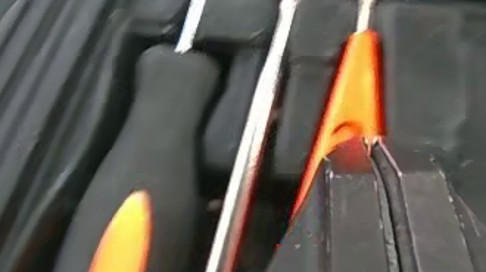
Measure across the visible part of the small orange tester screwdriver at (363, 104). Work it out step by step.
Physical span ≈ 1.2 cm
Edges: (330, 95), (384, 111)
Apparent span = sqrt((384 - 330)^2 + (111 - 95)^2) = 56 px
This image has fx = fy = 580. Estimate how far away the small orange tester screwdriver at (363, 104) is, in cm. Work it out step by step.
Distance = focal length * physical span / apparent span = 580 * 1.2 / 56 = 12.4 cm
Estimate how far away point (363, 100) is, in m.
0.12
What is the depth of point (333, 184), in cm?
7.4
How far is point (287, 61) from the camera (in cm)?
13.1
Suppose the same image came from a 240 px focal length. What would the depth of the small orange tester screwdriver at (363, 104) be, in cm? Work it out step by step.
Distance = focal length * physical span / apparent span = 240 * 1.2 / 56 = 5.1 cm
